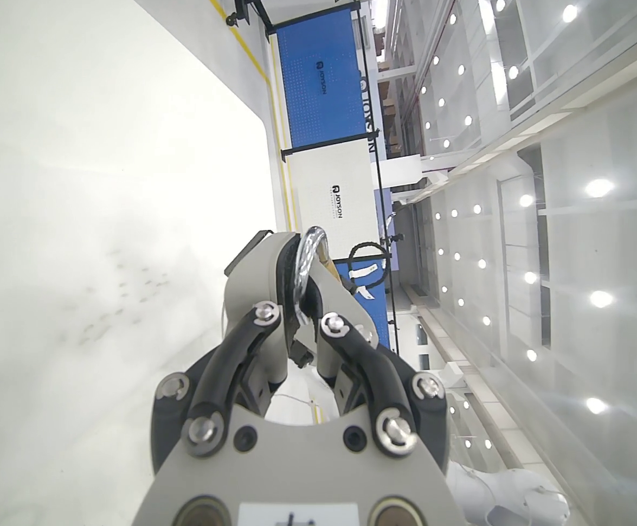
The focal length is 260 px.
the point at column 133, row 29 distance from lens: 0.24 m
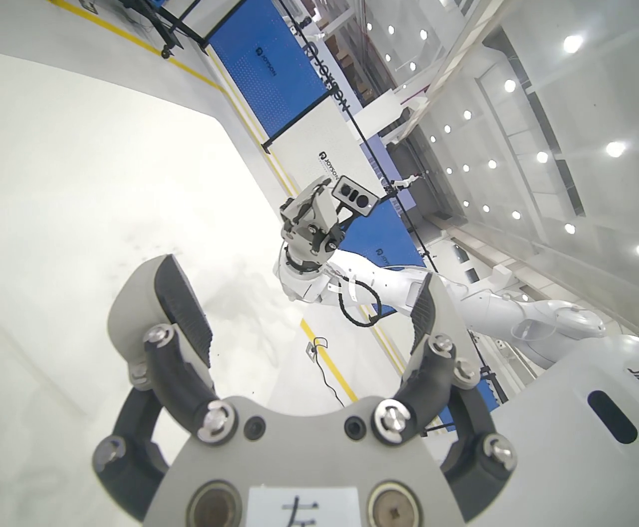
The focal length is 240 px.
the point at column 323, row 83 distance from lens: 2.51 m
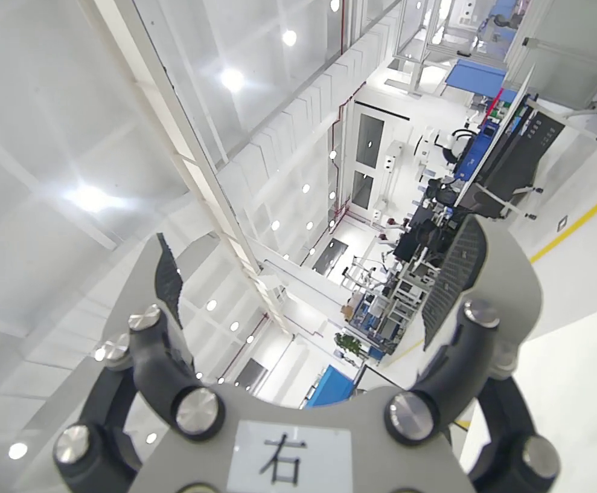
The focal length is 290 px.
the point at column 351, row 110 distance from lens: 5.66 m
